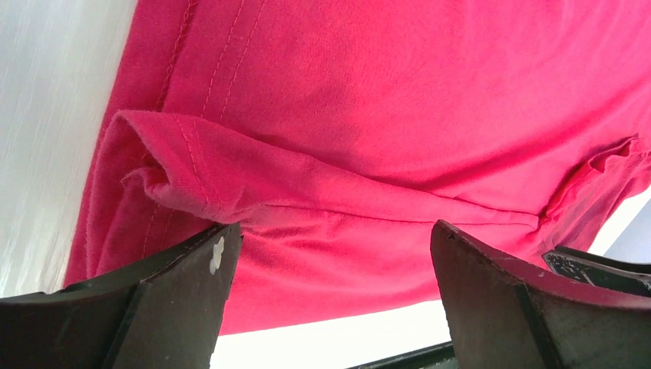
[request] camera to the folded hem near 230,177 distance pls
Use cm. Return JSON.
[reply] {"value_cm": 13.1}
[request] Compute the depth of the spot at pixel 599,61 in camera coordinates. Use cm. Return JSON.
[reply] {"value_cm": 25.7}
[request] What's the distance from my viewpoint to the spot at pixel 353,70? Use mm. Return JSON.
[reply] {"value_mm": 144}
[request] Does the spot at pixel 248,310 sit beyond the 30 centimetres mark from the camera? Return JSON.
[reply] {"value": false}
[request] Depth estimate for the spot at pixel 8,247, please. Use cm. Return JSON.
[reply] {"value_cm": 11.0}
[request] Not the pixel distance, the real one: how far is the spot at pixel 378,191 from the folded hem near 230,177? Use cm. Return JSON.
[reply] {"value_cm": 8.8}
